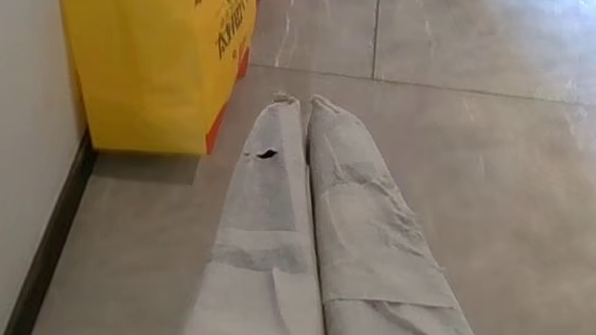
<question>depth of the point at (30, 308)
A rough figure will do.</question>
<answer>The z-distance from the camera to the point at (30, 308) is 78cm.</answer>
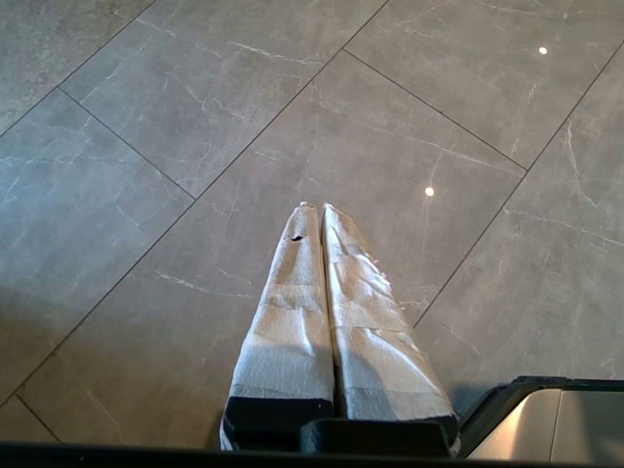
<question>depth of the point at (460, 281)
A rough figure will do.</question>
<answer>The z-distance from the camera to the point at (460, 281) is 71cm.</answer>
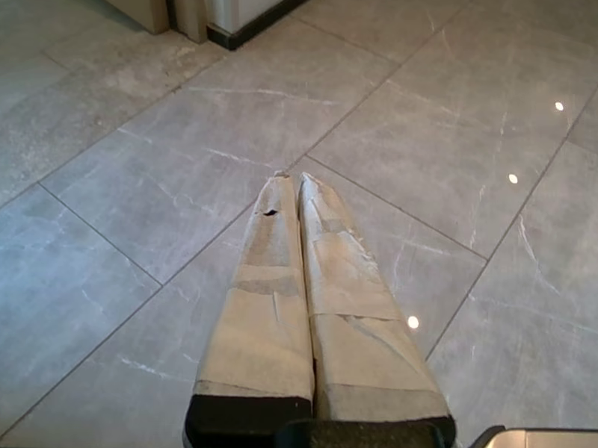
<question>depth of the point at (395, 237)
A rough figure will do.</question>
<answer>The z-distance from the camera to the point at (395, 237) is 94cm.</answer>
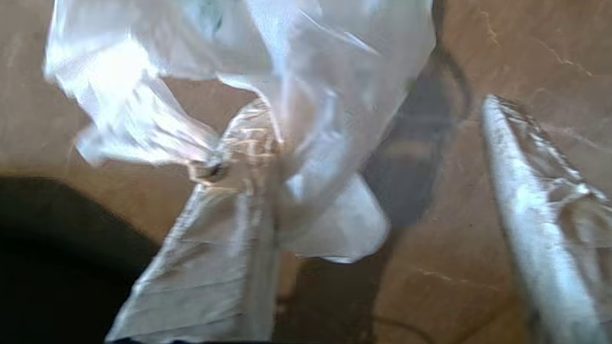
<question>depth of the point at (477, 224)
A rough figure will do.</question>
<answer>The z-distance from the camera to the point at (477, 224) is 60cm.</answer>
